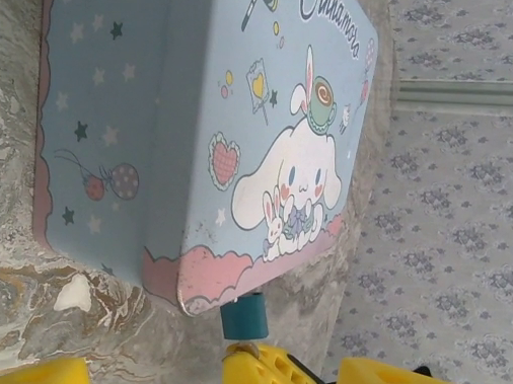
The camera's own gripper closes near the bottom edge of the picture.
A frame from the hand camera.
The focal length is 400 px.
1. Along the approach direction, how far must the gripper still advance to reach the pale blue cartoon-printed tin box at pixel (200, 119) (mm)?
40 millimeters
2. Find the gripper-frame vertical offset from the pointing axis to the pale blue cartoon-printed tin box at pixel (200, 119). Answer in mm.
up by 53 millimeters
